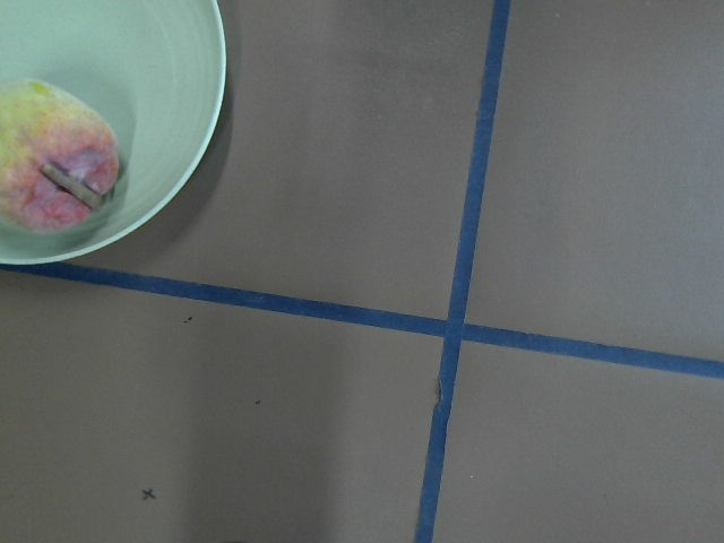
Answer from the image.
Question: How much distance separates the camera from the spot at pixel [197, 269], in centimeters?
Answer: 31.9 centimeters

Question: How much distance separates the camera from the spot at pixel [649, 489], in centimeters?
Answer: 31.0 centimeters

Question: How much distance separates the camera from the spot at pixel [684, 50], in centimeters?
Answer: 31.8 centimeters

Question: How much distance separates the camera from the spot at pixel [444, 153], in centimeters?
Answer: 31.9 centimeters

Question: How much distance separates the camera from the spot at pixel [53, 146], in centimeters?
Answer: 26.0 centimeters

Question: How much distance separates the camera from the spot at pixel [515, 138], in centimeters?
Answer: 31.8 centimeters

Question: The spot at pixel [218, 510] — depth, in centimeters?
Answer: 31.4 centimeters

